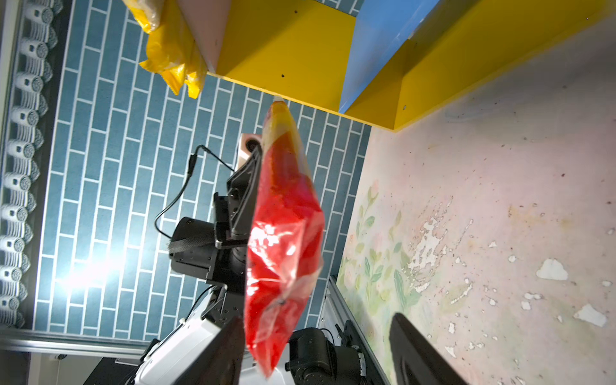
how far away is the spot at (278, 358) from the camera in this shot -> 104 mm
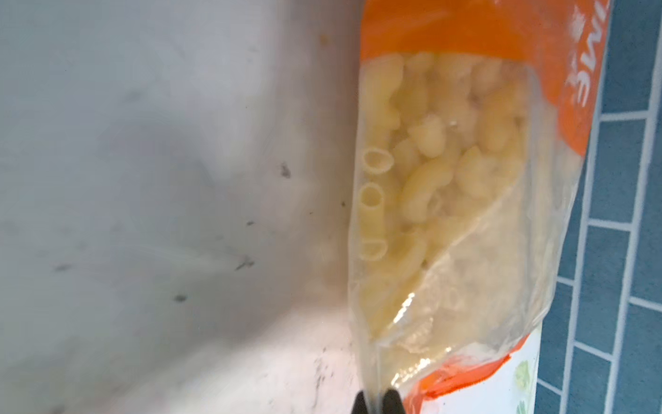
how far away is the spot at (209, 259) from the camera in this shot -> 105 mm
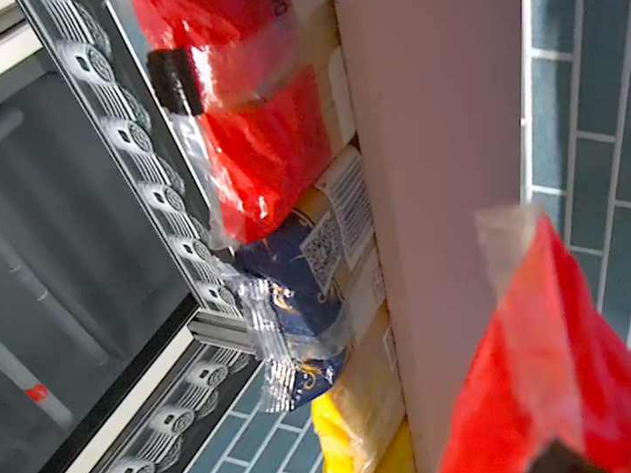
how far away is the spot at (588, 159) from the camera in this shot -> 519 mm
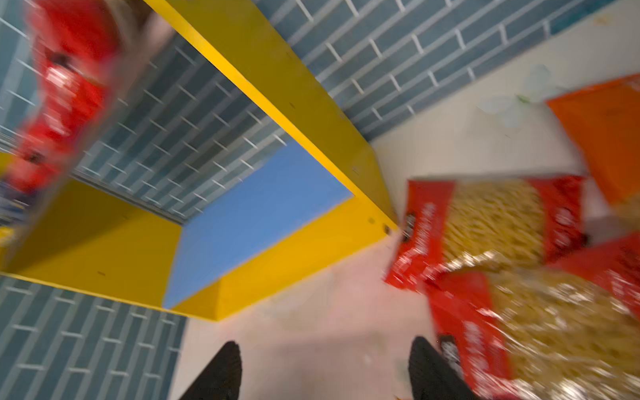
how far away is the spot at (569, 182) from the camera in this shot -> 307 mm
